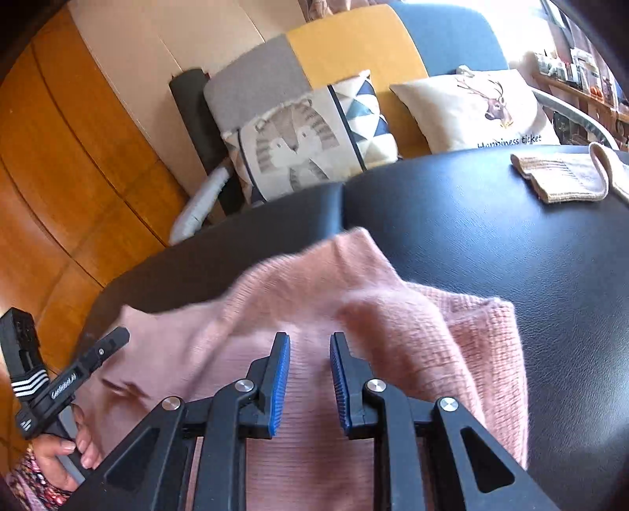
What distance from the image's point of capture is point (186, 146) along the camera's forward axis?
0.99 metres

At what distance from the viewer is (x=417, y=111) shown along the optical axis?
19.79 inches

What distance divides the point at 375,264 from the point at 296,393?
9.6 centimetres

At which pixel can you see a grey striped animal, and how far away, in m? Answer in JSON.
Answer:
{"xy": [299, 138], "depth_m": 0.600}

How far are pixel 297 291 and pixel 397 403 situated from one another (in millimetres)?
112

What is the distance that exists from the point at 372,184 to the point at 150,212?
1.08 metres

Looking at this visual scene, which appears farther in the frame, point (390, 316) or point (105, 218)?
point (105, 218)

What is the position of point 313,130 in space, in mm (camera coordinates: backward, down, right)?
(-582, -394, 11)

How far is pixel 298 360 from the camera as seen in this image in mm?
128

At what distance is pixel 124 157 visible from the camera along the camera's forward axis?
2.551 feet

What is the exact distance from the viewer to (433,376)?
0.283 feet

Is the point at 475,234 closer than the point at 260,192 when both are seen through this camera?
Yes

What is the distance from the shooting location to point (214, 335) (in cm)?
16.7

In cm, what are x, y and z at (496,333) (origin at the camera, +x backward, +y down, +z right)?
(-9.2, 3.0, 9.4)

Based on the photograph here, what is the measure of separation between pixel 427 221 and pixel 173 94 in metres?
1.09

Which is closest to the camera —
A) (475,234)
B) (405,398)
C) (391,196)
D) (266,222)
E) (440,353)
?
(405,398)

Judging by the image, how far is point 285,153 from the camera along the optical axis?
2.065ft

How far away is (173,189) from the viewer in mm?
1074
